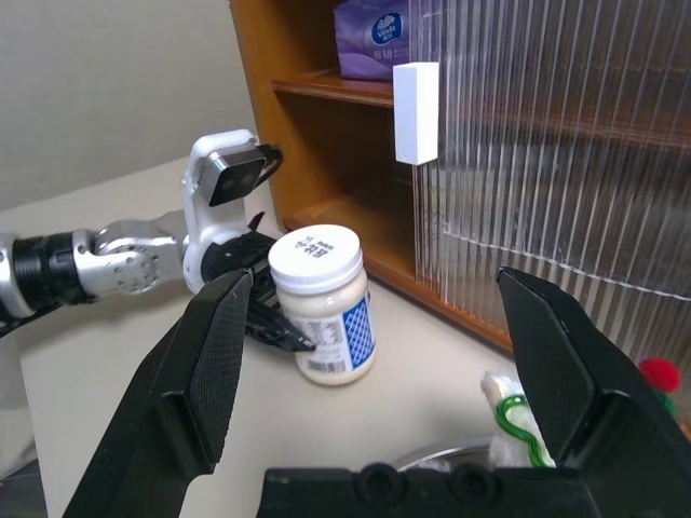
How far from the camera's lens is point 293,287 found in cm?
24.1

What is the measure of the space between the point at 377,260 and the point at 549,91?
19.7 cm

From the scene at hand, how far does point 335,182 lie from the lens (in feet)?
1.565

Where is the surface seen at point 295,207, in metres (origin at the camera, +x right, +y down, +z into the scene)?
(-0.047, -0.054, 0.457)

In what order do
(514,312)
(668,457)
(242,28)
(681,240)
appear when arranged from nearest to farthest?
(668,457) < (514,312) < (681,240) < (242,28)

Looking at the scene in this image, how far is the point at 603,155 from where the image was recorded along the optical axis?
18.9cm

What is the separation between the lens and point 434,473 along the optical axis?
63mm

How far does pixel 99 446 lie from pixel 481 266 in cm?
24.5

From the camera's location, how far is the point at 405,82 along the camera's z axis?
0.764ft

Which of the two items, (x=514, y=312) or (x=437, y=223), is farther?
(x=437, y=223)

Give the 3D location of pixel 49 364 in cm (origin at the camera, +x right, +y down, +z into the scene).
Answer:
(-23.0, 8.5, 33.4)

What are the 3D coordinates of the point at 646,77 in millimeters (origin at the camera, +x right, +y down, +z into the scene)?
(122, -71, 165)

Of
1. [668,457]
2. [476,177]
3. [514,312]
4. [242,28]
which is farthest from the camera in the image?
[242,28]

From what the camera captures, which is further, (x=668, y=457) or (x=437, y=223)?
(x=437, y=223)

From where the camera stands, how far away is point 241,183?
281mm

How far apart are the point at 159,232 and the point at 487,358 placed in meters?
0.261

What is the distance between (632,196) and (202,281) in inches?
10.24

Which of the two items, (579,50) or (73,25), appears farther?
(73,25)

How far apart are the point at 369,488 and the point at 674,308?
0.199 metres

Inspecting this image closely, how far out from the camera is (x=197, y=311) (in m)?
0.085

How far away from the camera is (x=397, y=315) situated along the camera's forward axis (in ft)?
1.115

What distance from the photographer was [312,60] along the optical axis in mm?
402

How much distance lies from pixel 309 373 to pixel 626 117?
22.5 centimetres
